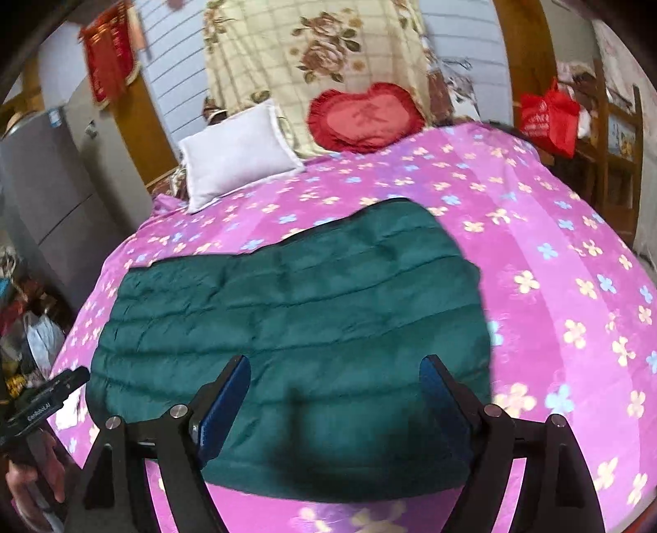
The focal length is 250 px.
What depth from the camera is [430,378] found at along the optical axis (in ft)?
0.304

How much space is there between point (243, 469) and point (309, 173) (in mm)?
742

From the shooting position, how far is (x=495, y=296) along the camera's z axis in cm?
25.3

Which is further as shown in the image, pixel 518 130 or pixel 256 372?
pixel 518 130

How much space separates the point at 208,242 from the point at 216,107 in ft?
2.300

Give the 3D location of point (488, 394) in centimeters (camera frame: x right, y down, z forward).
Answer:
(10.1, 7.8, 12.1)

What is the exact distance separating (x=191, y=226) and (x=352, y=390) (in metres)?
0.719

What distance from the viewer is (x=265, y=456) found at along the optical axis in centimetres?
12.8

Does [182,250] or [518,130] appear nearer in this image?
[182,250]

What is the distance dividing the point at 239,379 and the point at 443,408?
3.18 inches

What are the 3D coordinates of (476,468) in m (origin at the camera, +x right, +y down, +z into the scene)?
(0.037, 0.049, 0.040)

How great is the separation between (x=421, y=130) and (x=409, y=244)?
2.947ft

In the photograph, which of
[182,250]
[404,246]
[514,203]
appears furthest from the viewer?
[182,250]

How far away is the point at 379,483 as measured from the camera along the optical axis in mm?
112

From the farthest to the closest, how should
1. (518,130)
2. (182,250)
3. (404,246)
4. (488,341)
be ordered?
(518,130) > (182,250) > (404,246) > (488,341)

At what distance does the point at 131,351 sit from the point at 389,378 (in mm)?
270

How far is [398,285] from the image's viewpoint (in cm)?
19.1

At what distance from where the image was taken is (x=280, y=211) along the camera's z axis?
1.865ft

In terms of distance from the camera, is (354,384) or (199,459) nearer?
(199,459)

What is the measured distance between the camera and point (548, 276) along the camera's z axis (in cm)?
24.7

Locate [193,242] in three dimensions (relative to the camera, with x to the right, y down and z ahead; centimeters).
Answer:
(-34.2, -6.7, 58.3)

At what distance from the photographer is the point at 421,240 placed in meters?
0.212

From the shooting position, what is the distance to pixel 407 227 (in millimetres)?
230
